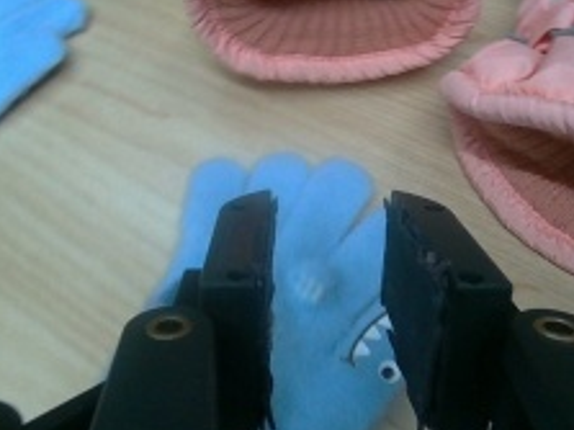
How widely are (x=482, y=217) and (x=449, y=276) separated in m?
0.113

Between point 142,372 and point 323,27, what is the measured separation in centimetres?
15.9

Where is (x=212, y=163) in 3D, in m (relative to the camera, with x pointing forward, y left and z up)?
(0.193, 0.026, 0.018)

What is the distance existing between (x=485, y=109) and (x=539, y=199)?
0.037 m

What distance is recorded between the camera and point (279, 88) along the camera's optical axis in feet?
0.694

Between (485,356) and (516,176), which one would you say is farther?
(516,176)

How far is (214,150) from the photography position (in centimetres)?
19.7

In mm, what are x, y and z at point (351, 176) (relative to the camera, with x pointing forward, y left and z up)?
(188, -21, 13)

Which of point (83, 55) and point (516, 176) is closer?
point (516, 176)

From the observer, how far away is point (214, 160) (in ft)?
0.636

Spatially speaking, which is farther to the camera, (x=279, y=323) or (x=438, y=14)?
(x=438, y=14)

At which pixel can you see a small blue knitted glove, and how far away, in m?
(335, 294), 0.164 m

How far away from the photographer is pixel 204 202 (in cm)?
18.3

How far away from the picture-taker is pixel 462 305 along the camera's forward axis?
7.3 centimetres

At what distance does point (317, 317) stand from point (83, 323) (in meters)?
0.069

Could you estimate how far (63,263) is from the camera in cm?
17.5

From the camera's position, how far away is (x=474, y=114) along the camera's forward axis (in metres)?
0.160

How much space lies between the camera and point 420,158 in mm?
193
